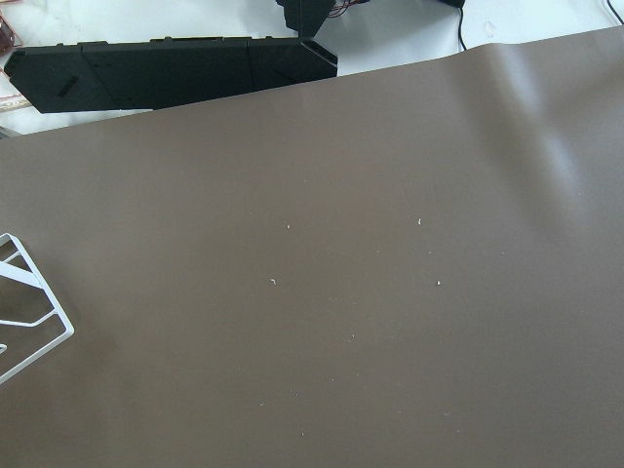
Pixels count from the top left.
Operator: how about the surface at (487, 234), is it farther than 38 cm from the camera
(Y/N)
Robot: Y
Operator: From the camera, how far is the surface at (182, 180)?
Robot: Around 51.4 cm
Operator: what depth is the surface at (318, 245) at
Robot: Around 49.8 cm
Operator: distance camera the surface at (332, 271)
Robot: Around 48.9 cm
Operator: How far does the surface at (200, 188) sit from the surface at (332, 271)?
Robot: Around 17.6 cm
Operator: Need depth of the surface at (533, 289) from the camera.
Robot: Around 49.2 cm
